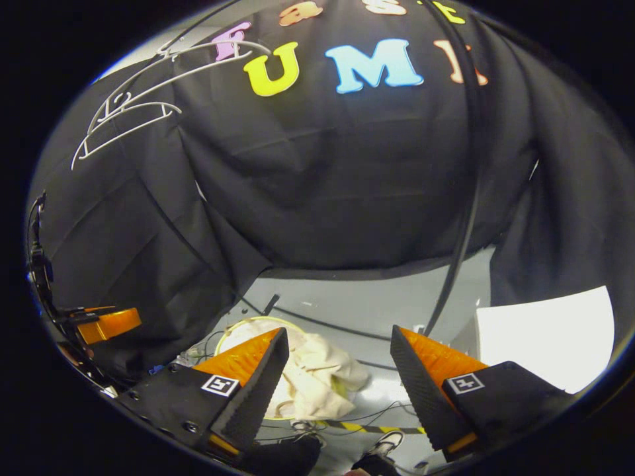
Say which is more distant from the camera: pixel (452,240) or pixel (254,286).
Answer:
pixel (254,286)
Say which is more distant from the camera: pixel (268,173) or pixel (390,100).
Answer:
pixel (268,173)
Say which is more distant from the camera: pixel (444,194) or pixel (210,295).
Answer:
pixel (210,295)
